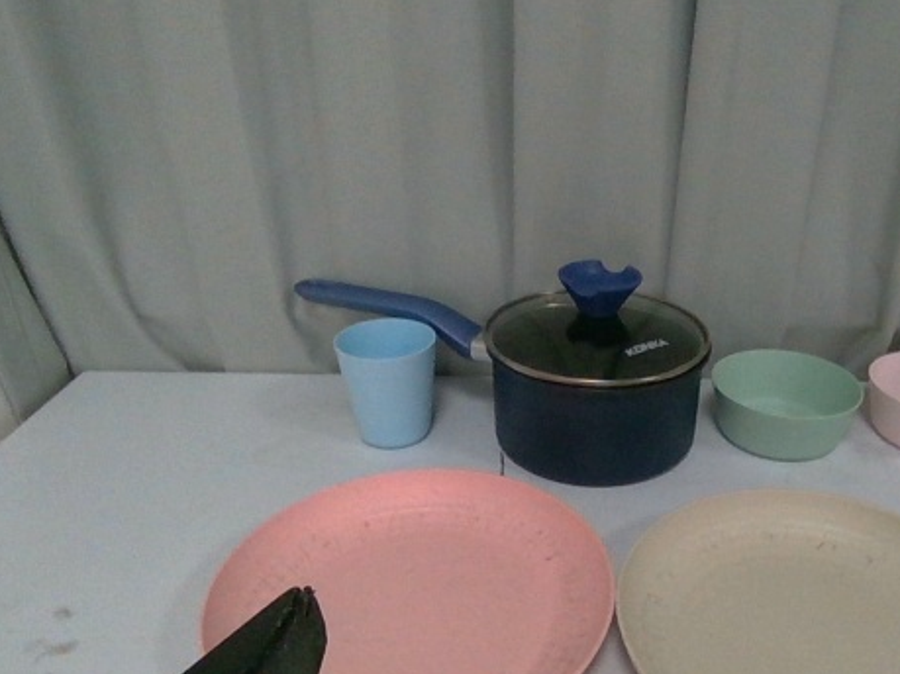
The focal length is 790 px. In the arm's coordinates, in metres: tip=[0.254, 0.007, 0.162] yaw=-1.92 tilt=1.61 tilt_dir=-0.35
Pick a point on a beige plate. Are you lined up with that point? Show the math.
Beige plate: at (791, 616)
Where the gripper would land if lowered vertically: below the image
Gap right in the image ≈ 0.139 m
Gap up in the image ≈ 0.272 m
Image right, in the arm's axes = (cos(yaw), sin(yaw)) = (cos(-1.92), sin(-1.92)) = (-0.342, -0.940)
Image up, in the arm's axes = (-sin(yaw), cos(yaw)) = (0.940, -0.342)
Move = gap right × image right + gap up × image up = 0.139 × (-0.342, -0.940) + 0.272 × (0.940, -0.342) = (0.208, -0.224) m
New position = tip + move = (0.254, 0.007) + (0.208, -0.224) = (0.462, -0.217) m
Length of the move = √(0.208² + (-0.224)²) = 0.306 m
Lined up (within 0.02 m)? 0.306 ≥ 0.02, so no
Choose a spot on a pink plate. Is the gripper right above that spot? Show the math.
Pink plate: at (463, 586)
Where the gripper would land if lowered vertically: below the image
Gap right in the image ≈ -0.054 m
Gap up in the image ≈ 0.305 m
Image right, in the arm's axes = (cos(yaw), sin(yaw)) = (cos(-1.92), sin(-1.92)) = (-0.342, -0.940)
Image up, in the arm's axes = (-sin(yaw), cos(yaw)) = (0.940, -0.342)
Move = gap right × image right + gap up × image up = -0.054 × (-0.342, -0.940) + 0.305 × (0.940, -0.342) = (0.305, -0.054) m
New position = tip + move = (0.254, 0.007) + (0.305, -0.054) = (0.559, -0.047) m
Length of the move = √(0.305² + (-0.054)²) = 0.310 m
Lined up (within 0.02 m)? 0.310 ≥ 0.02, so no
